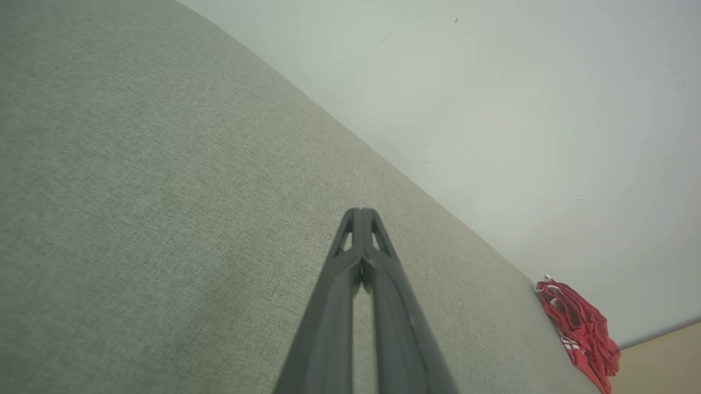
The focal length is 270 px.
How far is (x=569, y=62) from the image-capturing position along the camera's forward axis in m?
0.522

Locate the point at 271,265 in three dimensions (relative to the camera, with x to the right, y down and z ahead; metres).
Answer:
(-0.057, 0.040, 0.190)

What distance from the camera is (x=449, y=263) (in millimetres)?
355

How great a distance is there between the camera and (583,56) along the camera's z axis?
1.679 feet

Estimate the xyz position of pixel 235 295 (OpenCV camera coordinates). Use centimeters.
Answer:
(-7.2, 5.4, 16.5)

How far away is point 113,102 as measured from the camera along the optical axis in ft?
0.611

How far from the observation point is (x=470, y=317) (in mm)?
310

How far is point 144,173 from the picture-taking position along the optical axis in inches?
6.69

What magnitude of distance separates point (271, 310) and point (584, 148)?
2.566ft

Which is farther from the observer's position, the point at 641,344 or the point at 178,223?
the point at 641,344

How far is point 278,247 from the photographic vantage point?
20.1 cm

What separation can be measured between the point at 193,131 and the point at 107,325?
15.2cm

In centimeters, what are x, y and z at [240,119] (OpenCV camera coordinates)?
(-10.9, -8.8, 26.0)

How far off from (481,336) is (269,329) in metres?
0.254

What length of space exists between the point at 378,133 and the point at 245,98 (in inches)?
15.50

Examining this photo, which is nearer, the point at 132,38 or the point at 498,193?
the point at 132,38

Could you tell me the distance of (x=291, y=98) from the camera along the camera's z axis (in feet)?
1.197

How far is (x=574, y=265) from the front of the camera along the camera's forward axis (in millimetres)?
830

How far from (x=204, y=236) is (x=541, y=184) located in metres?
0.782

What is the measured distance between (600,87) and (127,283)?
819mm

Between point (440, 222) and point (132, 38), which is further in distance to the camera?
point (440, 222)

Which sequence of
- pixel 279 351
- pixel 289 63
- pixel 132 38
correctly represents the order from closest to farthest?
pixel 279 351, pixel 132 38, pixel 289 63

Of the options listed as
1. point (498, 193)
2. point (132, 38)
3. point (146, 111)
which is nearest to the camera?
point (146, 111)
